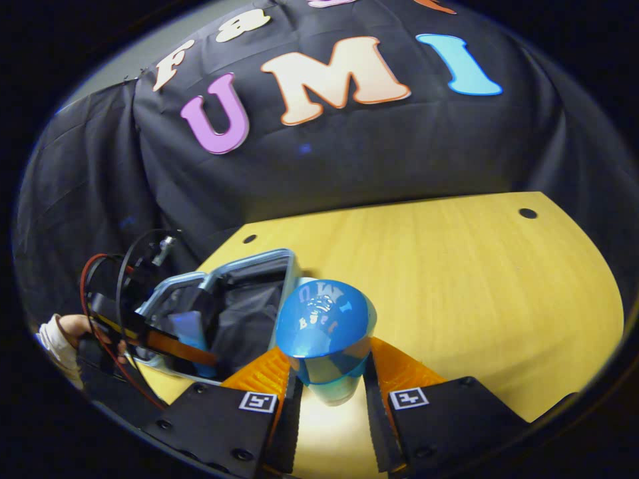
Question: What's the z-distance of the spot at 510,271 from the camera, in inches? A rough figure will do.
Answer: About 11 inches.

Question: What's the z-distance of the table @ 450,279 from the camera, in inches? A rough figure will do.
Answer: About 13 inches.

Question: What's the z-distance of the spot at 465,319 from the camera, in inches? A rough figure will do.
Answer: About 10 inches.

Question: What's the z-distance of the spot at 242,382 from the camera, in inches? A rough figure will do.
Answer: About 3 inches.

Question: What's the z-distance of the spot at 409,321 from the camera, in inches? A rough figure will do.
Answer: About 11 inches.

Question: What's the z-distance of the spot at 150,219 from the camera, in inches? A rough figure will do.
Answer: About 29 inches.

